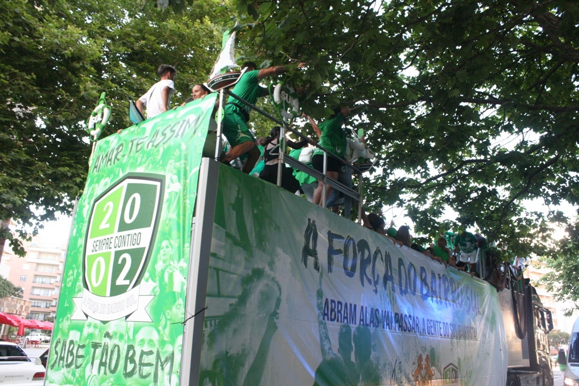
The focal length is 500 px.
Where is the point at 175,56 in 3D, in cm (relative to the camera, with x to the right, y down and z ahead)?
(-291, -348, 1273)

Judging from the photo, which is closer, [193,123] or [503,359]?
[193,123]

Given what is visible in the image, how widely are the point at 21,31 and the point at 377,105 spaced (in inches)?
298

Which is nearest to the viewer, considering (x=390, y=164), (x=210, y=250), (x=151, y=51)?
(x=210, y=250)

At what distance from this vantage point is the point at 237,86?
5.14 m

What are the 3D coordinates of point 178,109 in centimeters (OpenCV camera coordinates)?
(-100, -75, 446)

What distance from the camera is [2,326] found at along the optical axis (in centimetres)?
5741

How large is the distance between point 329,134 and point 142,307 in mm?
3632

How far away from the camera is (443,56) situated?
20.3ft

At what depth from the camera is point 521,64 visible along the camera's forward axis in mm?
8531

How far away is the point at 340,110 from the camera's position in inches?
265

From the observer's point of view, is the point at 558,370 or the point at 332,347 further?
the point at 558,370

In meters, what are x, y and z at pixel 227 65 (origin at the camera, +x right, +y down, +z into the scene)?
(-0.65, -1.34, 5.24)

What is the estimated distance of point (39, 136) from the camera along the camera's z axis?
33.8 ft

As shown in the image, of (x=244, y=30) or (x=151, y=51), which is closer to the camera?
(x=244, y=30)

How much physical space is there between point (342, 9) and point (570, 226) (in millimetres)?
8240

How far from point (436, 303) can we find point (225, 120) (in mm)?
4214

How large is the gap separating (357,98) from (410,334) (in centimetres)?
361

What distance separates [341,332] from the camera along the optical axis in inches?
194

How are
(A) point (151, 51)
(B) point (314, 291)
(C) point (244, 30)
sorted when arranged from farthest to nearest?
(A) point (151, 51)
(C) point (244, 30)
(B) point (314, 291)

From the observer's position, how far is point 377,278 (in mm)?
5684

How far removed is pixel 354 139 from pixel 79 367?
447 cm

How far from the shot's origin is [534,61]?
8.39 m
